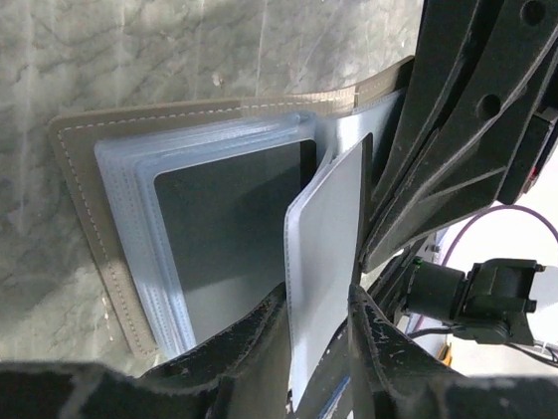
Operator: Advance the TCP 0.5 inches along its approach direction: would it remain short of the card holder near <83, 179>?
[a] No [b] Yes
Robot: [b]
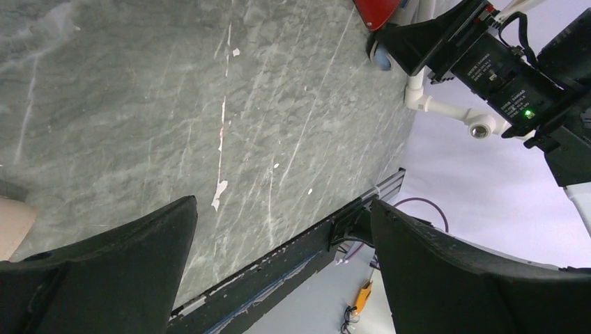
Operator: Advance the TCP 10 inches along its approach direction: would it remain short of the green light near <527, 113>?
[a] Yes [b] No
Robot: [b]
